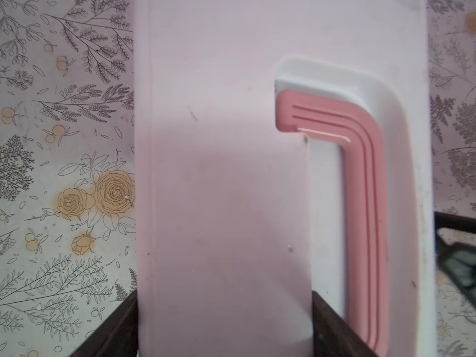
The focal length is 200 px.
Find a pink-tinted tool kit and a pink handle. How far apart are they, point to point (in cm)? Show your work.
Pink-tinted tool kit: pixel (282, 140), depth ≈ 8.4 cm
Pink handle: pixel (333, 120), depth ≈ 9.0 cm
Gap across the image ≈ 2.7 cm
Depth gap = 9.0 - 8.4 = 0.6 cm
Total distance = √(gap across the image² + depth gap²) = √(2.7² + 0.6²) = 2.8 cm
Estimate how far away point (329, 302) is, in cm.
10.3
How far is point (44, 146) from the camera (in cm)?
19.6
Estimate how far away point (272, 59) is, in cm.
8.4
